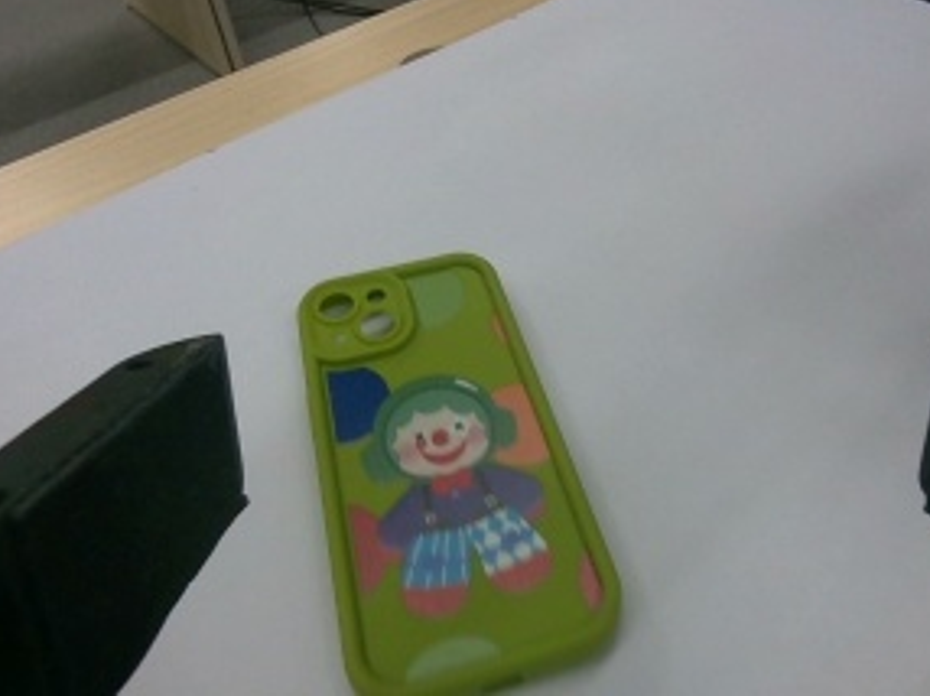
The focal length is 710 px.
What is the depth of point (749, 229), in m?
0.312
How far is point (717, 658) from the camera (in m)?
0.190
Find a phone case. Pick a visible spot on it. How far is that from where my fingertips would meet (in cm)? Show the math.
Where the fingertips would meet: at (581, 353), depth: about 11.4 cm
Phone case: at (473, 567), depth: about 19.5 cm
Forward = object depth - fingertip depth = 19.5 - 11.4 = 8.1 cm
Right of the fingertips: about -2.3 cm
Down from the fingertips: about 6.5 cm
Straight-line distance = sqrt(forward^2 + right^2 + down^2) = sqrt(8.1^2 + (-2.3)^2 + 6.5^2) = 10.6 cm
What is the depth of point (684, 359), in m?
0.261
